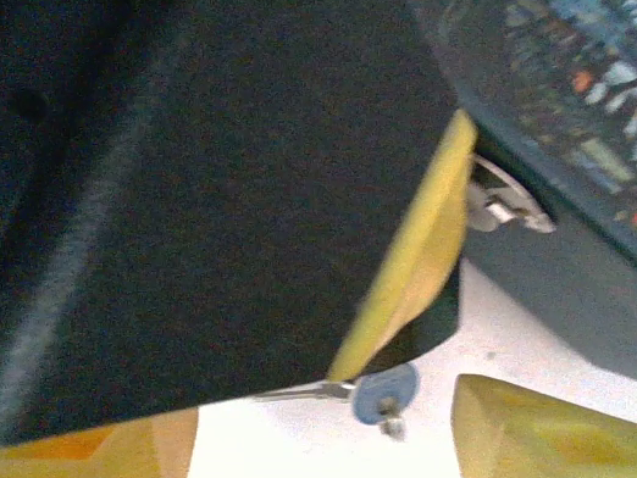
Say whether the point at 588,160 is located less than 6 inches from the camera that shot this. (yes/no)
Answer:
Yes
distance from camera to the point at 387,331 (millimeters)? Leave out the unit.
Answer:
61
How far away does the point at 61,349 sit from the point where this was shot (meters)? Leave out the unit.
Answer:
0.039
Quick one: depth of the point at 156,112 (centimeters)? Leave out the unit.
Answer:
3.8
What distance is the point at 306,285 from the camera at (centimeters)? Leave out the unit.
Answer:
5.0
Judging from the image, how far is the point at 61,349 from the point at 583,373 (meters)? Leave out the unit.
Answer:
0.159
